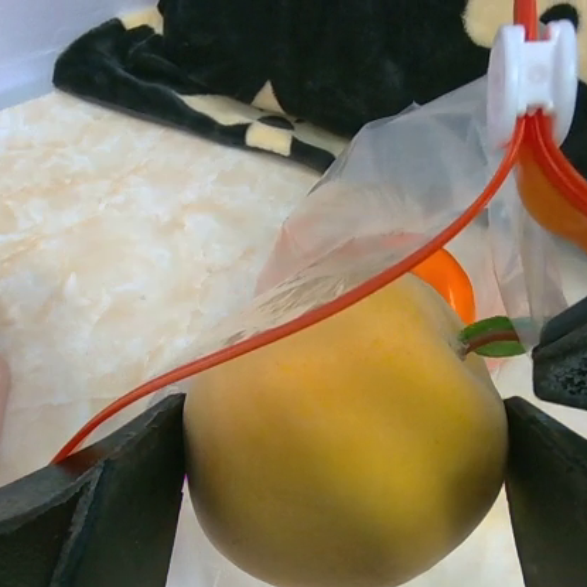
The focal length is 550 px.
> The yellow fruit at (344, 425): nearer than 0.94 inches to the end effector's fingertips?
No.
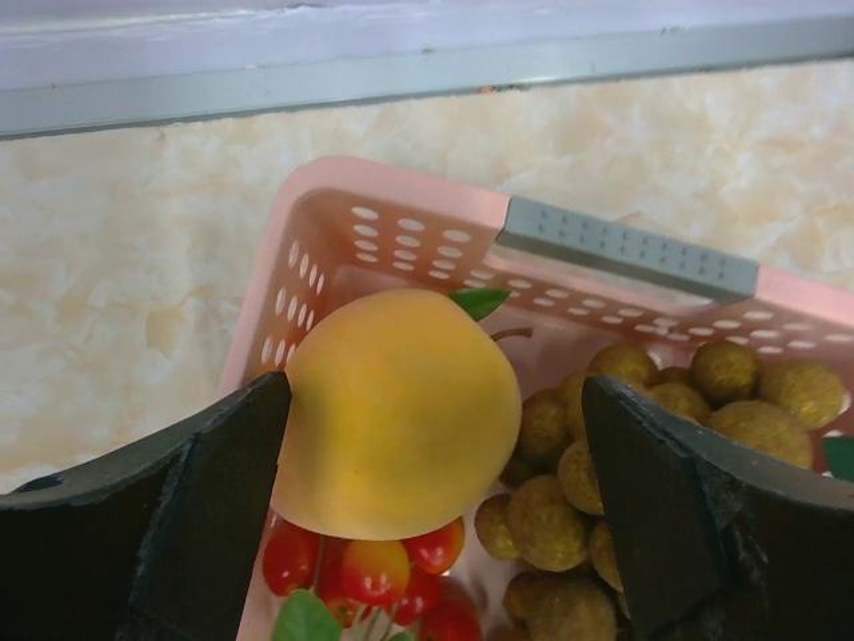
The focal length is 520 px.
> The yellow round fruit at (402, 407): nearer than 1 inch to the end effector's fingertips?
Yes.
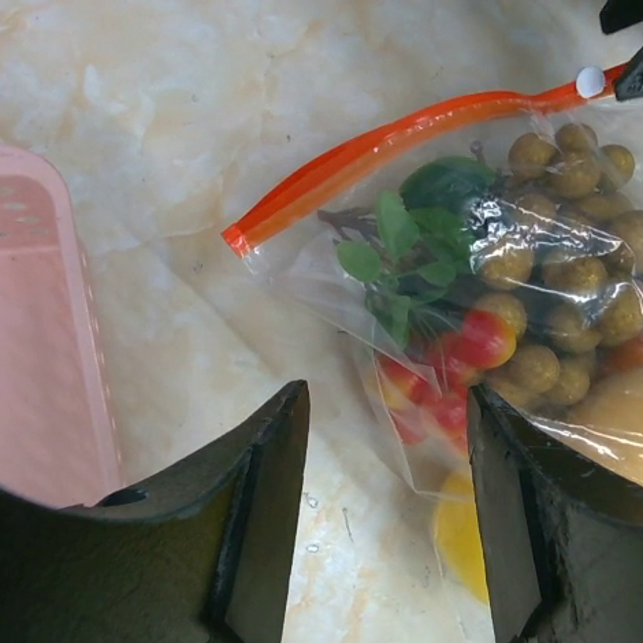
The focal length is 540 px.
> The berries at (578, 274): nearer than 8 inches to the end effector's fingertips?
Yes.
